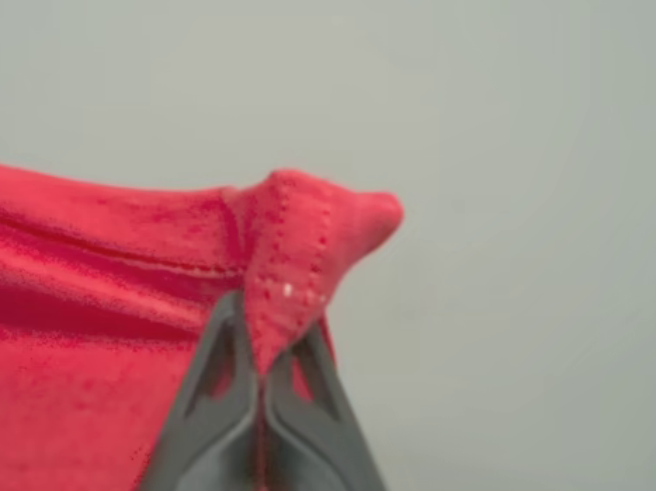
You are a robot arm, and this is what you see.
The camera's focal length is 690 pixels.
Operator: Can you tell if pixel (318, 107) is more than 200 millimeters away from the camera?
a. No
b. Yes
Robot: b
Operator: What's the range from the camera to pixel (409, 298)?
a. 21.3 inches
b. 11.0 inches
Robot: a
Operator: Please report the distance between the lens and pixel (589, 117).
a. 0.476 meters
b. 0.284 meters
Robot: a
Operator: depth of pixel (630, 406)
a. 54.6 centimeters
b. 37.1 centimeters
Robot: a
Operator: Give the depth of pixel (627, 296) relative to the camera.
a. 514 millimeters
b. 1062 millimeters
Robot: a
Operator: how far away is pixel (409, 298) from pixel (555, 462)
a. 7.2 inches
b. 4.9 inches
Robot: a
